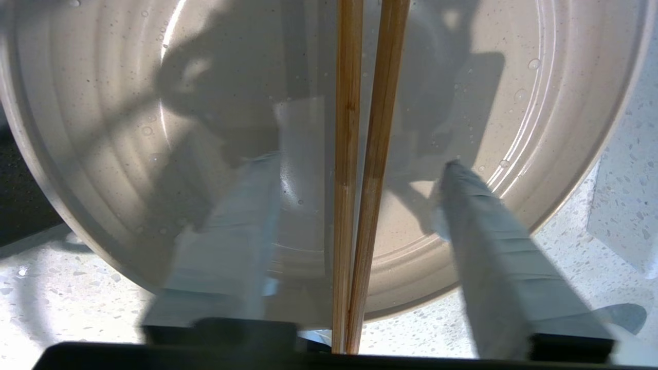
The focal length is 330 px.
* **viewer distance to the spot at (497, 126):** 14.0 cm
* **the spot at (285, 182)–the spot at (112, 142) distance:** 6.4 cm
* **farthest of the spot at (622, 227) and the spot at (112, 142):** The spot at (622, 227)
